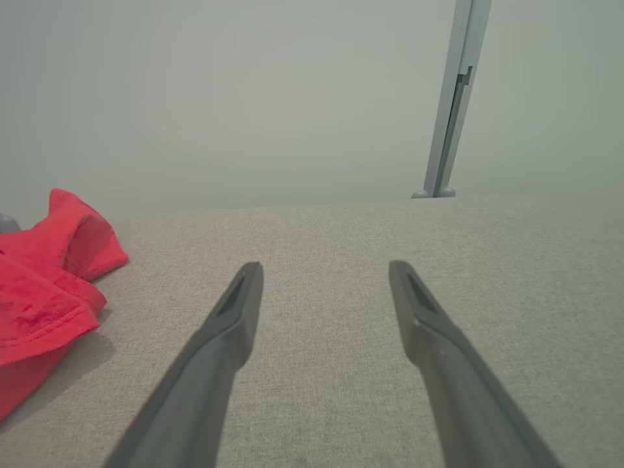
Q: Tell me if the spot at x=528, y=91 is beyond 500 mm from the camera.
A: Yes.
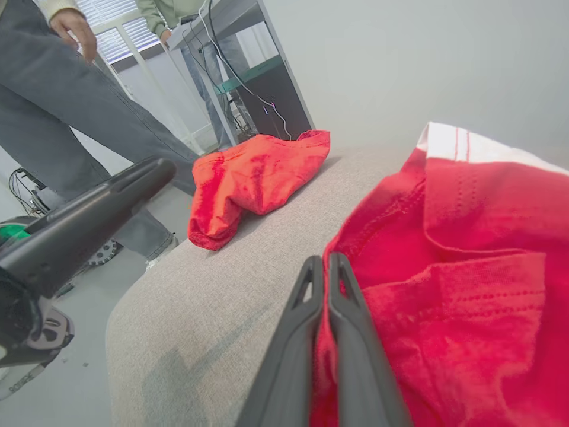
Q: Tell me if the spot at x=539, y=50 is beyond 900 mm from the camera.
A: No.
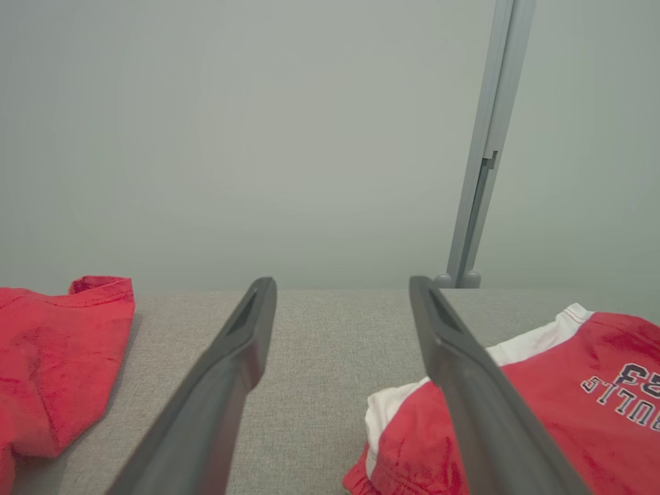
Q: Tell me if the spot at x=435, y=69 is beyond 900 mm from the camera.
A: No.
